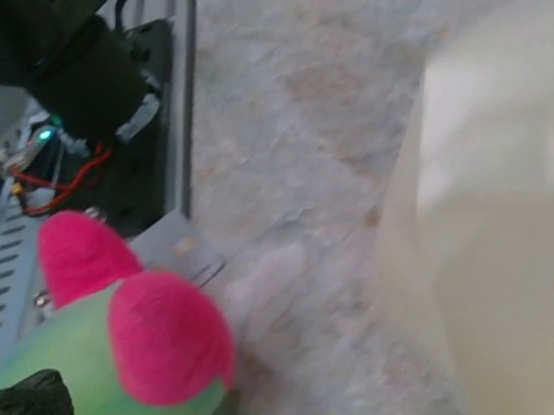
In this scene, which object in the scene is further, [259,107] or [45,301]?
[259,107]

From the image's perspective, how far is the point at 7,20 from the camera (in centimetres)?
27.7

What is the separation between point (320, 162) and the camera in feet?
1.00

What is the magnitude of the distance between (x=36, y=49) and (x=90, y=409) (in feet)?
0.60

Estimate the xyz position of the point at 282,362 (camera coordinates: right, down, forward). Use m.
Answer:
(0.003, 0.066, 0.243)

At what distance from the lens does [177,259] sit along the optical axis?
0.967 feet

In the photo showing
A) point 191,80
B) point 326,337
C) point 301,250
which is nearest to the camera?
point 326,337

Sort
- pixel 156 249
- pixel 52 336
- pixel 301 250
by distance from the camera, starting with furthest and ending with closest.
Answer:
pixel 156 249 > pixel 301 250 > pixel 52 336

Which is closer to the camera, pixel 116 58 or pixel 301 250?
pixel 301 250

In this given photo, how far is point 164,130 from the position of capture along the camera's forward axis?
1.177 ft

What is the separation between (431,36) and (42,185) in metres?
0.25

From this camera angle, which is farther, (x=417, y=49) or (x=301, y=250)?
(x=417, y=49)

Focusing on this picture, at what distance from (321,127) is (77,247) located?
5.79 inches

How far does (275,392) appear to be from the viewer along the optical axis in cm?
23.5

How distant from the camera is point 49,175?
362mm

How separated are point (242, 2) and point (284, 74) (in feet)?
0.35

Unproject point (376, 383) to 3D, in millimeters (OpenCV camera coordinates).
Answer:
(40, 70, 223)

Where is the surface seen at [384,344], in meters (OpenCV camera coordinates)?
(0.044, 0.056, 0.231)

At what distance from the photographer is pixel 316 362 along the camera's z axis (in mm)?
237

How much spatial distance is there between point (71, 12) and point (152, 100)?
0.08 m

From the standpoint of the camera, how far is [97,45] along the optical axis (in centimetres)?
32.1

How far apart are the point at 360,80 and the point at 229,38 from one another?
0.397 ft

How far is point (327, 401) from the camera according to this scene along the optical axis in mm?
226
